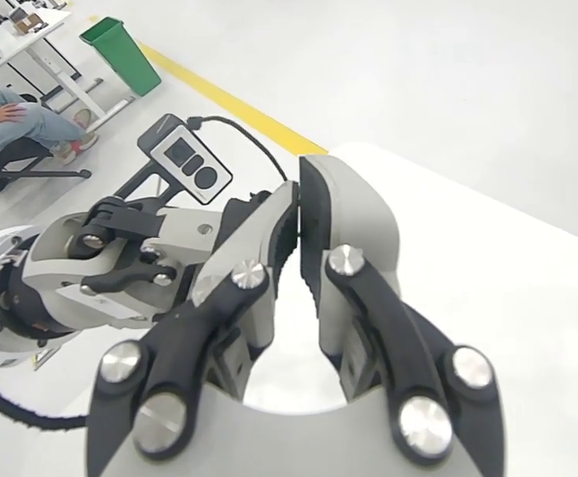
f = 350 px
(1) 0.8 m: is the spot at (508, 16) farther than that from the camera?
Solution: yes
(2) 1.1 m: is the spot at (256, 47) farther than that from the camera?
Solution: yes
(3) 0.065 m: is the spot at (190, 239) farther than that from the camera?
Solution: yes
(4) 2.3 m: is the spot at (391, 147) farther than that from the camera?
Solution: no
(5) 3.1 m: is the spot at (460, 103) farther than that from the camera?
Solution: no
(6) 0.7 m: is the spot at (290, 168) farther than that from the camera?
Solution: yes
